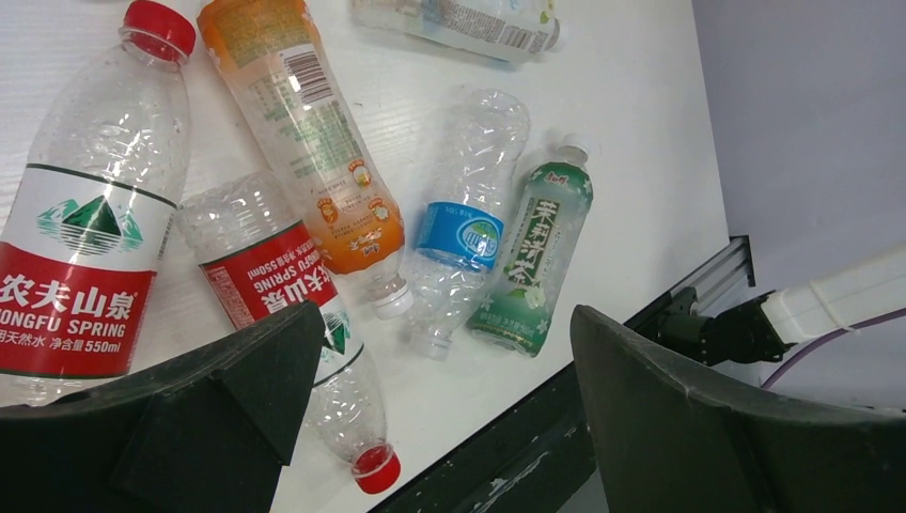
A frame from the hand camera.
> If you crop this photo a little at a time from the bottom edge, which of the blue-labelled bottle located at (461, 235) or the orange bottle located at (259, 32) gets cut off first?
the blue-labelled bottle
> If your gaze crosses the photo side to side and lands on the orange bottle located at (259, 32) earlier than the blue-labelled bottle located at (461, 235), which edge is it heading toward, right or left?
right
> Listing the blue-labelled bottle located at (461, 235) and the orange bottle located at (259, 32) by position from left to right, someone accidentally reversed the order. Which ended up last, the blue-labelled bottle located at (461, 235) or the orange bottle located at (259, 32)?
the orange bottle
